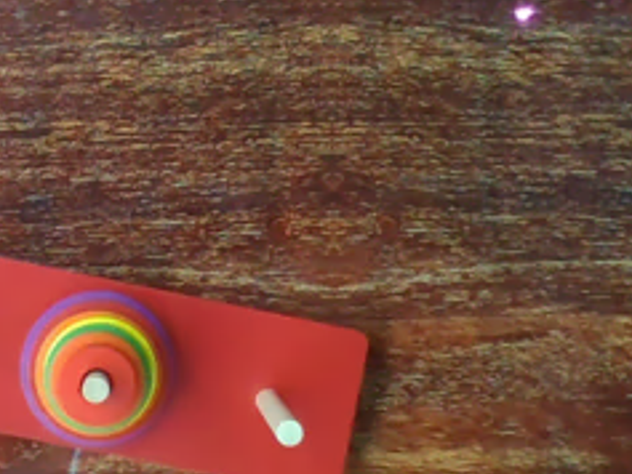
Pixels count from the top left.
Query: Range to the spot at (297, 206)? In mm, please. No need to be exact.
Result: Close to 412 mm.
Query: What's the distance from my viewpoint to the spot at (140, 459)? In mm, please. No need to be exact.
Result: I'd say 404 mm.
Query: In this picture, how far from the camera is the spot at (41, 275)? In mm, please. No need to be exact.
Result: Depth: 390 mm.
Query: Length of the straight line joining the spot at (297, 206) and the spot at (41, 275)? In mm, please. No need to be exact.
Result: About 90 mm.
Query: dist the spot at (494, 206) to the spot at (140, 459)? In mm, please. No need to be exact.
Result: Just about 148 mm.
